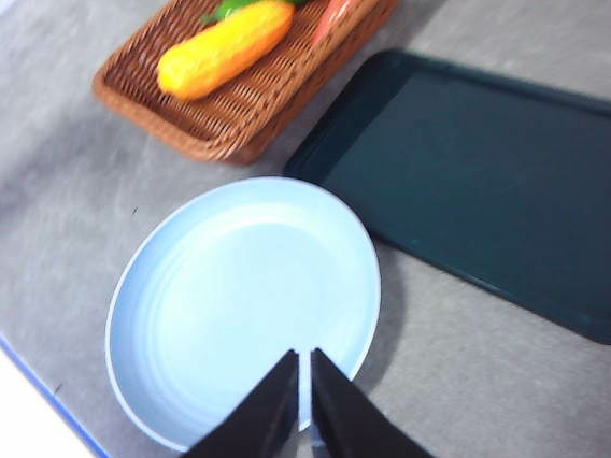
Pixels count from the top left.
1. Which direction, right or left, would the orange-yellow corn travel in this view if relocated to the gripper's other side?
right
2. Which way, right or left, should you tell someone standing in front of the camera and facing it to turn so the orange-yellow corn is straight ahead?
right
